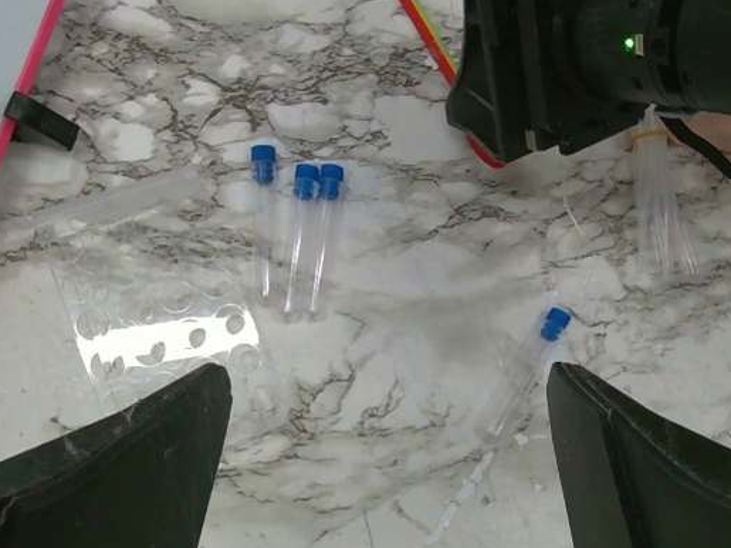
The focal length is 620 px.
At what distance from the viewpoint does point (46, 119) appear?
0.305m

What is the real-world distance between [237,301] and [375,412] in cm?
9.3

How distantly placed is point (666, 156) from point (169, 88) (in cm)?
29.4

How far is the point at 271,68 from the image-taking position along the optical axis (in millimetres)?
352

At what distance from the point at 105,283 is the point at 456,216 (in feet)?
0.617

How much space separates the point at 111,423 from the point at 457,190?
273 mm

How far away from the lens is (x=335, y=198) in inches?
13.33

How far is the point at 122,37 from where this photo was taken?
34.6 cm

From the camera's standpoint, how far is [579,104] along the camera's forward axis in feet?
0.818

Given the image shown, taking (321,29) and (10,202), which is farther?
(321,29)

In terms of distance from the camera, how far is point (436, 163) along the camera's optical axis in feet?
1.158

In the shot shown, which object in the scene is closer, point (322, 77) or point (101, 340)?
point (101, 340)

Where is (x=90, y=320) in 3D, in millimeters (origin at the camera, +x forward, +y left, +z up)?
(318, 136, -23)

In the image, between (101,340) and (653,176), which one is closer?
(101,340)

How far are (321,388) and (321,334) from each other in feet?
0.093

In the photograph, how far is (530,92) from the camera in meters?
0.247

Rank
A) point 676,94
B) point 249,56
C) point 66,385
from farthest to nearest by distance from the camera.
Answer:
point 249,56, point 66,385, point 676,94

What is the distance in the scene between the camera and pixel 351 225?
34.1 centimetres

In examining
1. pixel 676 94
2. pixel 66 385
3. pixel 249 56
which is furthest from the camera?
pixel 249 56

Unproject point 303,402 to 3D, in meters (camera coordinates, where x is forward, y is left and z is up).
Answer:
(0.322, 0.032, -0.067)

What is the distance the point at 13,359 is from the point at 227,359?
0.101 metres

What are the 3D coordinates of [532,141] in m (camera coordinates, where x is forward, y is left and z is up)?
(0.259, -0.072, 0.057)

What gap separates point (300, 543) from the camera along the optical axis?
31.0 centimetres
